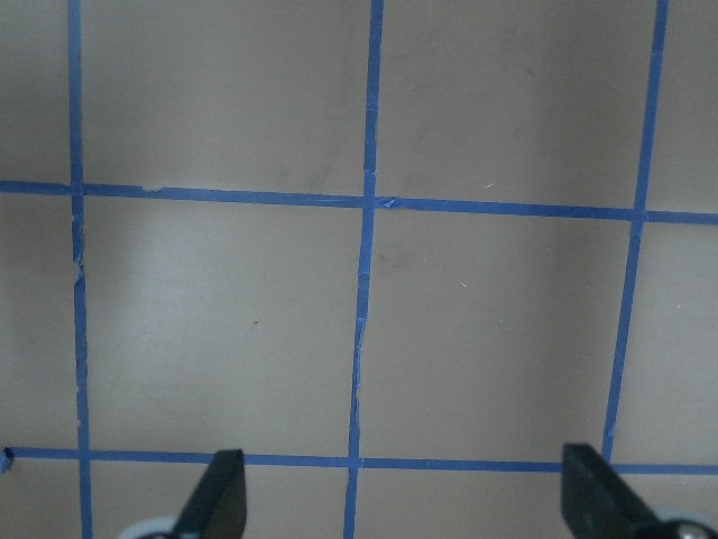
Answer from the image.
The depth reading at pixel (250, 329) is 45.4 cm.
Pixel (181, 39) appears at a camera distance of 41.4 cm.
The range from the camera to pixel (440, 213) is 44.4 cm.
